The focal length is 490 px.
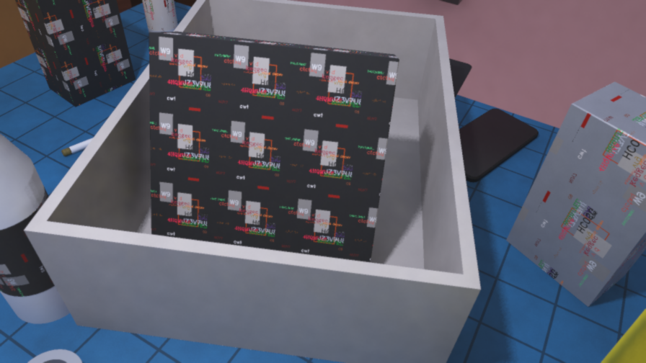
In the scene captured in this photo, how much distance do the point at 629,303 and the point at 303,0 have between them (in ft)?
7.526

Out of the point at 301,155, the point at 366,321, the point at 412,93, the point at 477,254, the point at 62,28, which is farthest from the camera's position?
the point at 412,93

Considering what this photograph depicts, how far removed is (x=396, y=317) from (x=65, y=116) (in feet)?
1.617

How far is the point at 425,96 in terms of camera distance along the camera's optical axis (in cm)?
59.6

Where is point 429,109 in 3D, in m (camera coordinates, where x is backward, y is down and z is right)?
(-0.554, -0.082, 0.120)

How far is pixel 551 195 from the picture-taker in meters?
0.431

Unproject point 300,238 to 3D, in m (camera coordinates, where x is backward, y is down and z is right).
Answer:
(-0.432, 0.050, -0.020)

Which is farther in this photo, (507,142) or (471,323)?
(507,142)

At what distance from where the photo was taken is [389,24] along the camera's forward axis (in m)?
0.605

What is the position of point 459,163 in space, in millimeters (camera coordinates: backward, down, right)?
(-397, -14, 111)

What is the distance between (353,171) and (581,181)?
0.614ft

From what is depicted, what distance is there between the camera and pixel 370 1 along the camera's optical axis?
98.52 inches

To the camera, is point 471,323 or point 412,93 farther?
point 412,93

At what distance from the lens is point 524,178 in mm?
570

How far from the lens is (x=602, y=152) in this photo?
378 mm

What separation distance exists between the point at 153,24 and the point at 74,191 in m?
0.463

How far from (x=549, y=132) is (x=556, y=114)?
134.4 centimetres

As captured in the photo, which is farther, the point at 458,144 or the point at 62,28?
the point at 62,28

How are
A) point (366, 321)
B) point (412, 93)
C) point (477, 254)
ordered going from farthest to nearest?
1. point (412, 93)
2. point (477, 254)
3. point (366, 321)

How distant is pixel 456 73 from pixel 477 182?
0.239 m

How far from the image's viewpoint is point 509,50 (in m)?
2.188

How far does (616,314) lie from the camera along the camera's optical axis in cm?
44.1

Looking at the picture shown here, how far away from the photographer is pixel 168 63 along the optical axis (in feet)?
1.297
